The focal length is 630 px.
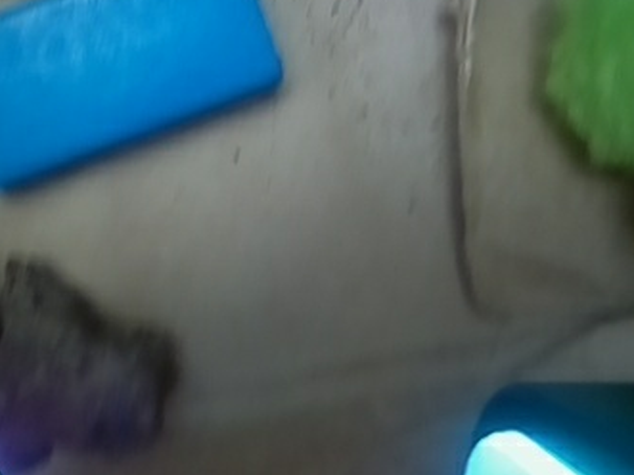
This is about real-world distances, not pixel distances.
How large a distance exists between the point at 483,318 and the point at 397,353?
19 millimetres

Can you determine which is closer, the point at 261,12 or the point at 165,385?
the point at 261,12

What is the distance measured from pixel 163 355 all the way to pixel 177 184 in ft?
0.114

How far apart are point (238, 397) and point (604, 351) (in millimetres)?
75

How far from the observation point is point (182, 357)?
0.431 ft

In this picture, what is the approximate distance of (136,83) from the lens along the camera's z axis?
4.22 inches

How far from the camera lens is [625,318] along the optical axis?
0.137 metres

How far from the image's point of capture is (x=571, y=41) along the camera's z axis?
112 mm

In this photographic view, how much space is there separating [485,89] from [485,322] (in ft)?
0.156

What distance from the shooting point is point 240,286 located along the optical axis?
13.1 centimetres

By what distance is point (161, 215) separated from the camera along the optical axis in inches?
5.02

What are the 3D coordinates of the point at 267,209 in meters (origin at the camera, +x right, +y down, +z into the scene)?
(-0.010, -0.006, 0.130)

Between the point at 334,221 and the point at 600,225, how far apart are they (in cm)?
5.3

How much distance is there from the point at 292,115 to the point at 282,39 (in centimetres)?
1.5

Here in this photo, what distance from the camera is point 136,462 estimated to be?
13.0 centimetres

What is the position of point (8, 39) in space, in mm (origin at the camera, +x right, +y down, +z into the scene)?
(-53, -35, 102)

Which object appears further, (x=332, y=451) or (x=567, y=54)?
(x=332, y=451)

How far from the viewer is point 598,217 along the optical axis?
133mm

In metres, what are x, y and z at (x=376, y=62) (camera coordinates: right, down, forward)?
(0.012, -0.035, 0.129)

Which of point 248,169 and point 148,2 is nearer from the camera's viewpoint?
point 148,2

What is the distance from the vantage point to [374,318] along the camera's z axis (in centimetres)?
13.5
